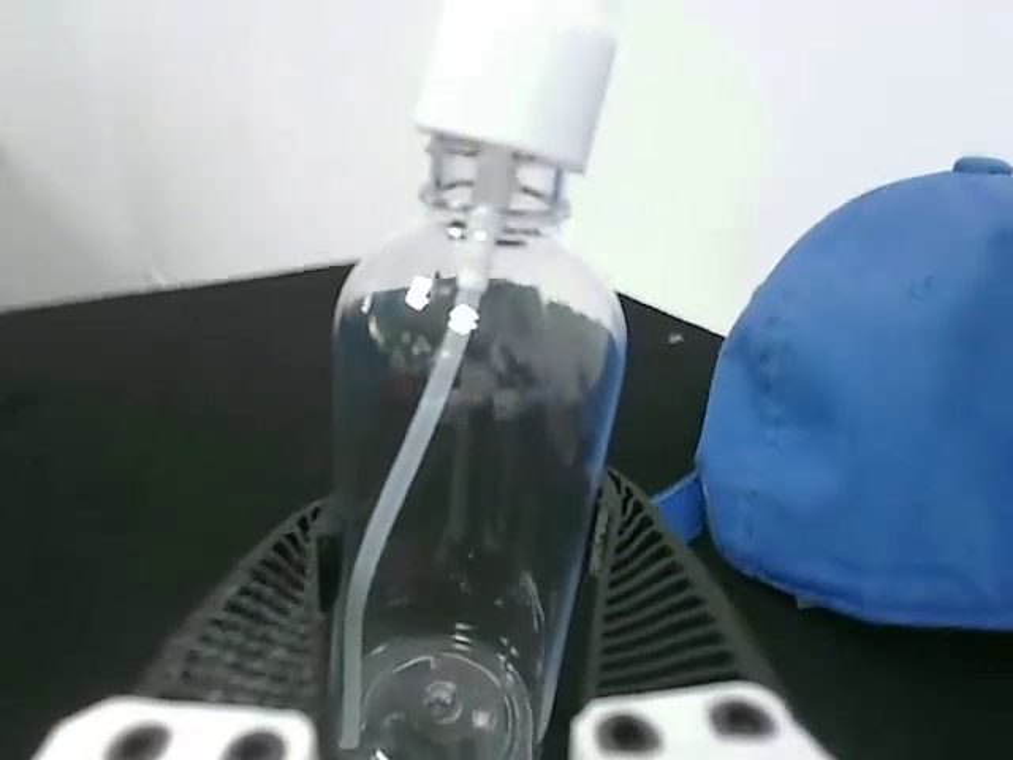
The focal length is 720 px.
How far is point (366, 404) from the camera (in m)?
0.11
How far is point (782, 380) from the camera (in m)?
0.21
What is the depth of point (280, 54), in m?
0.67
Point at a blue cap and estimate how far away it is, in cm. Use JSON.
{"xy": [871, 412], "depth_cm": 18.9}
